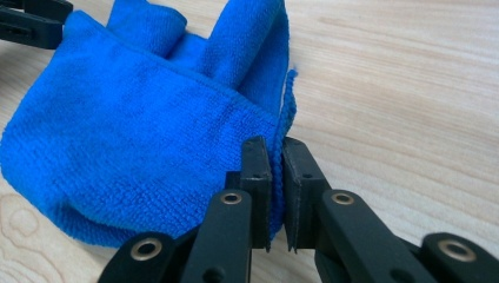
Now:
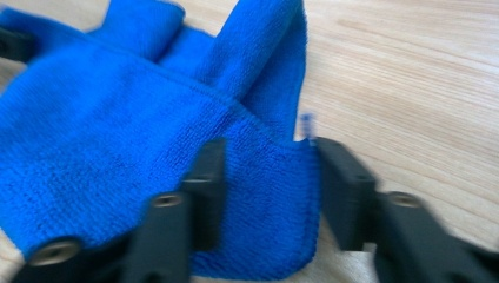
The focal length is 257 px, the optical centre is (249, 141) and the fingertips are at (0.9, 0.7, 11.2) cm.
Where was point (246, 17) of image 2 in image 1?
[232, 21]
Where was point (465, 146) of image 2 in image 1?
[435, 124]
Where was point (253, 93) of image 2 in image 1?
[242, 88]
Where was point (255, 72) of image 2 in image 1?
[244, 71]
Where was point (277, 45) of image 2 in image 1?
[261, 44]
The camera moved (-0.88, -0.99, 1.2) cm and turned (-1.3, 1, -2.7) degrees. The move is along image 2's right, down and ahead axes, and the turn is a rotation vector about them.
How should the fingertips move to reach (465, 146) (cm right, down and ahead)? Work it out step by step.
Match in image 1: (435, 124)
Lens distortion: small
Corrected for the turn = (435, 124) rotated by (1.3, -1, 2.7) degrees = (429, 127)
Parallax in x = 429 - 465 = -36 px
Pixels from centre = 429 - 249 = 180 px
Depth = (focal length × move right - pixels from centre × move ahead) / parallax = (257 × (-0.88) - 180 × 1.2) / (-36) = (-226.16 - 216) / (-36) = -442.16 / (-36) = 12.3 cm
Right of the camera ≈ 10.5 cm
Down from the camera ≈ 0.3 cm
Offset = (right, down, depth) - fingertips = (10.5, 0.3, 12.3) - (0.9, 0.7, 11.2) = (9.6, -0.4, 1.1) cm
Would the fingertips close on that exact spot? no
